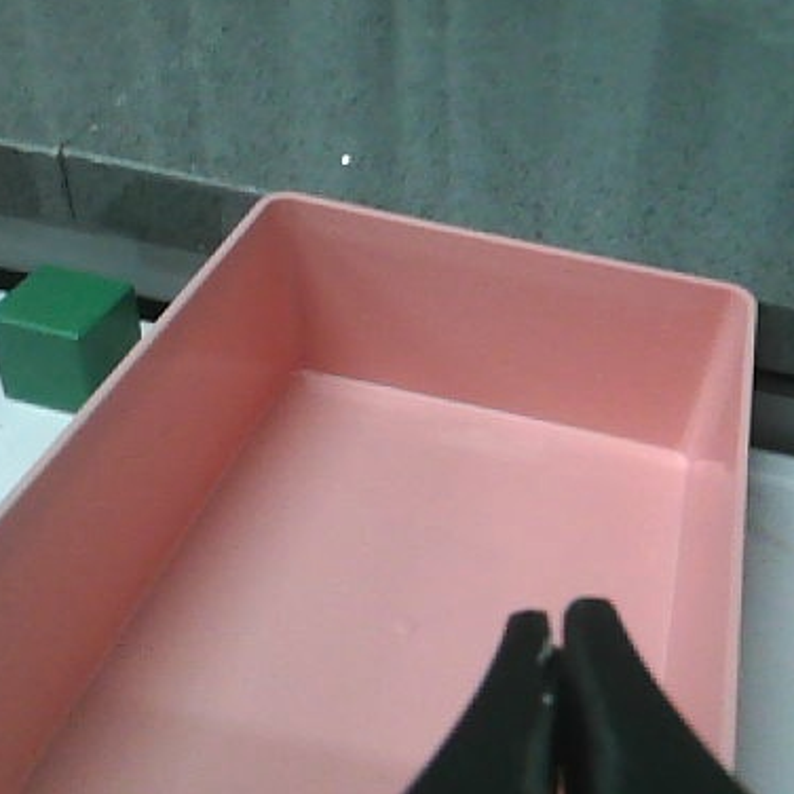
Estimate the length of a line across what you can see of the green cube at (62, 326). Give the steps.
Real span ≈ 6.6 cm
Edge pixels: (44, 403), (75, 272)
Span in the image = √((75 - 44)² + (403 - 272)²) = 135 px
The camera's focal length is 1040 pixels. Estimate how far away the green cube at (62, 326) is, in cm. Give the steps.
Distance from the camera = focal length · real span / span in the image = 1040 · 6.6 / 135 = 50.8 cm
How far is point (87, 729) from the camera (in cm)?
37.9
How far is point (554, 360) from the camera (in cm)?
52.3
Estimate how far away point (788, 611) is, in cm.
47.7
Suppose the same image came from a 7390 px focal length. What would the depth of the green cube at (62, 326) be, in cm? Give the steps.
Distance from the camera = focal length · real span / span in the image = 7390 · 6.6 / 135 = 361.3 cm
